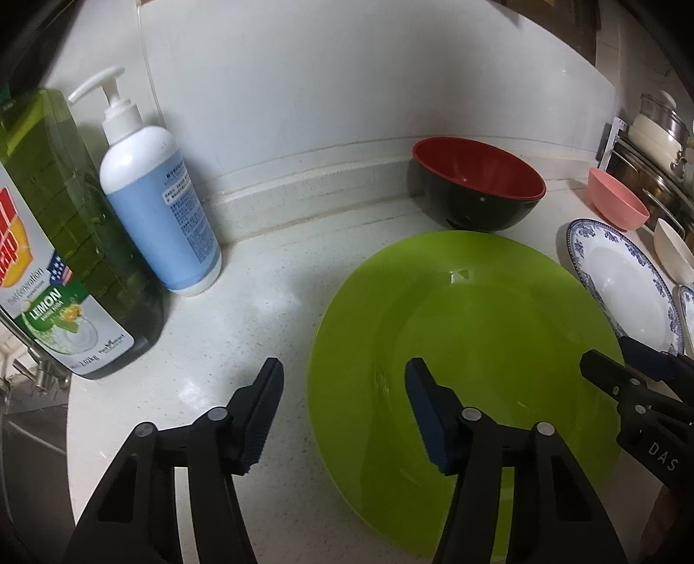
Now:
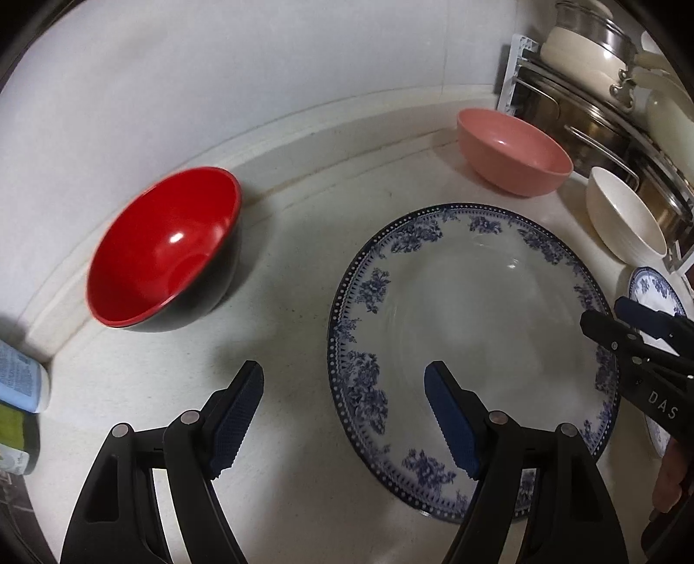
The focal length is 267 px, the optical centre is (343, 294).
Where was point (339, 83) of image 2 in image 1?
[535, 129]
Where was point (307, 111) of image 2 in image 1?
[519, 140]
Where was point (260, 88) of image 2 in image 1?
[506, 114]
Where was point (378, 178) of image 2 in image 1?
[551, 197]
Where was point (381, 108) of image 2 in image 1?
[549, 153]
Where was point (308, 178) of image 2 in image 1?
hidden
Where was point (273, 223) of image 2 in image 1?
hidden
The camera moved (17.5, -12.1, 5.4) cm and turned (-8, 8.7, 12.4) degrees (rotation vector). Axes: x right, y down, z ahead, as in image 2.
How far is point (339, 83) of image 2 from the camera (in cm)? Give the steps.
Match in image 1: (535, 129)
Lens distortion: too large to triangulate
Depth by eye ≈ 18.7 cm
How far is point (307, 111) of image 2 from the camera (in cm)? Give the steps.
Match in image 1: (519, 140)
Lens distortion: too large to triangulate
Depth by eye ≈ 19.3 cm
